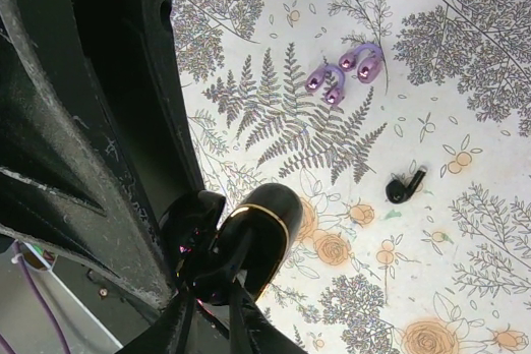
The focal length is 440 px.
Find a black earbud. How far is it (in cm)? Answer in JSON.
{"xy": [399, 191], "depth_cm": 32.2}
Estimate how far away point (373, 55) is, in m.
0.312
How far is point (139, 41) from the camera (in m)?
0.129
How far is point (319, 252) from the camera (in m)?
0.376
